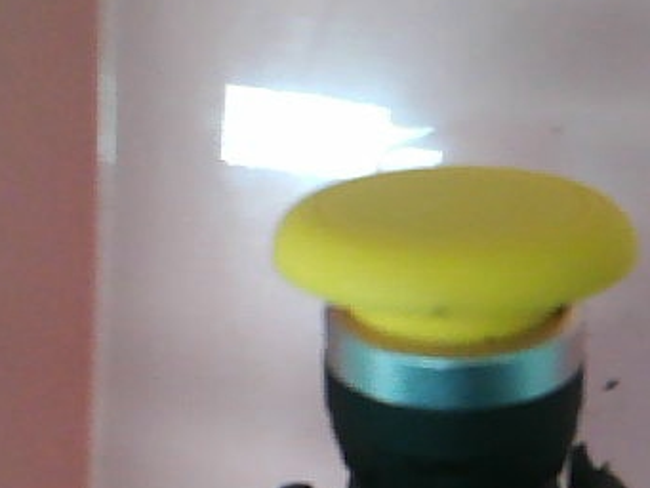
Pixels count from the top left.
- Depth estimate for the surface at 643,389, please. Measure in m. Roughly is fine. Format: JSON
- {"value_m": 0.21}
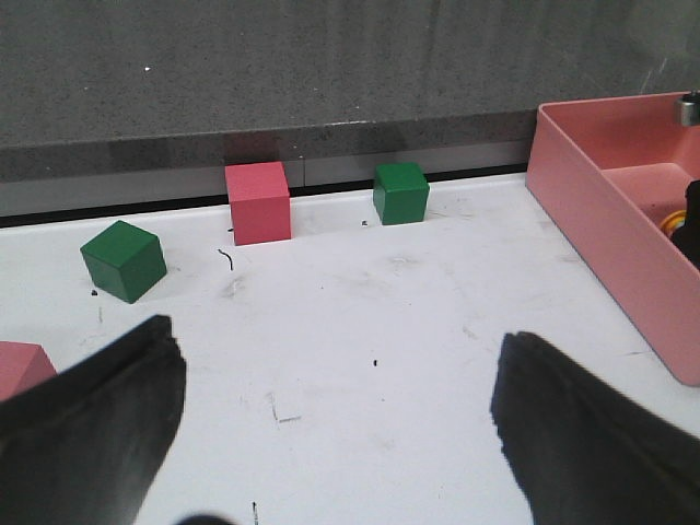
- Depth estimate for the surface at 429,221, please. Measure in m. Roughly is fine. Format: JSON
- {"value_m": 0.60}
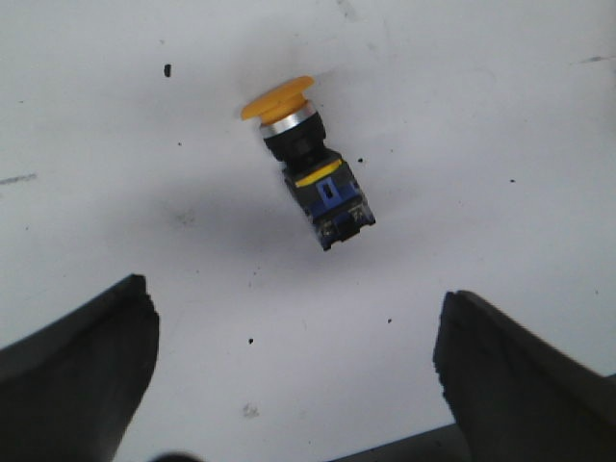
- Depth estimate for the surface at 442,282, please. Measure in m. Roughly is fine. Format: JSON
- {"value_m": 0.27}
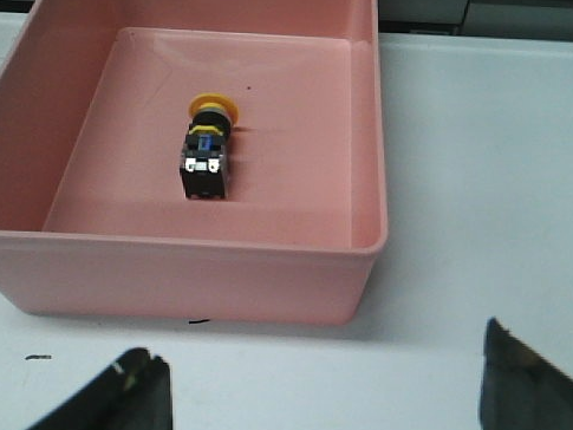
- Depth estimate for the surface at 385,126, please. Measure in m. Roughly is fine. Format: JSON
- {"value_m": 0.49}
